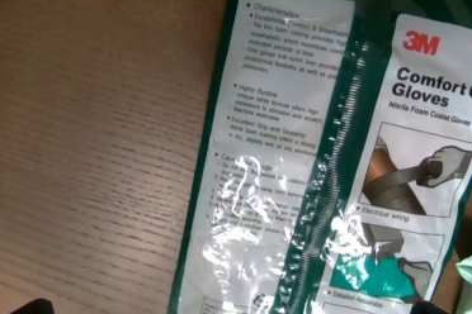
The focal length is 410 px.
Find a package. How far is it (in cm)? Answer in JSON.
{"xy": [380, 39], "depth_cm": 17.7}
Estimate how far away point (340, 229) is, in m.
0.198
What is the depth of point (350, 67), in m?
0.180
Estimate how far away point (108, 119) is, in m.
0.206
